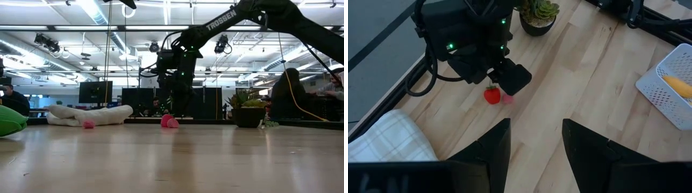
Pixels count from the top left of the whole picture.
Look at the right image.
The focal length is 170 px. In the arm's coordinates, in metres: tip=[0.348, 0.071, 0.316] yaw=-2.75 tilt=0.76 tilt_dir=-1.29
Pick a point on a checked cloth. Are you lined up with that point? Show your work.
Checked cloth: at (385, 142)
Where the gripper would land if it went straight down: (511, 160)
Gap right in the image ≈ -0.251 m
Gap up in the image ≈ 0.026 m
Image right, in the arm's axes = (cos(yaw), sin(yaw)) = (cos(-2.75), sin(-2.75)) = (-0.924, -0.382)
Image up, in the arm's axes = (-sin(yaw), cos(yaw)) = (0.382, -0.924)
Move = gap right × image right + gap up × image up = -0.251 × (-0.924, -0.382) + 0.026 × (0.382, -0.924) = (0.242, 0.072) m
New position = tip + move = (0.348, 0.071) + (0.242, 0.072) = (0.590, 0.143) m
Distance to move = √(0.242² + 0.072²) = 0.252 m
Lined up (within 0.02 m)? 0.252 ≥ 0.02, so no
